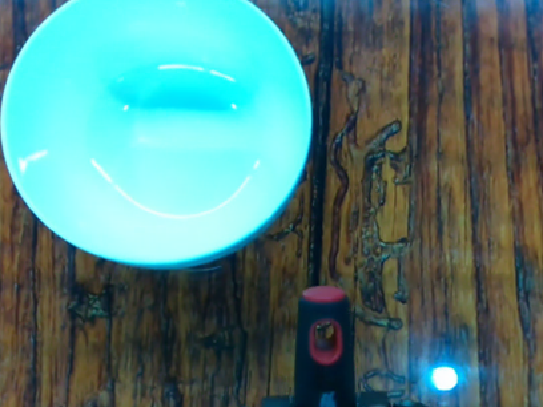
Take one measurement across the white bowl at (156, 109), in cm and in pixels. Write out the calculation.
Actual span ≈ 15.4 cm
Edges: (1, 133), (310, 133)
Span in pixels = 310 − 1 = 309 px
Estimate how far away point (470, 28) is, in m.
0.41
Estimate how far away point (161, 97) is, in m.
0.37
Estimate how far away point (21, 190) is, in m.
0.29
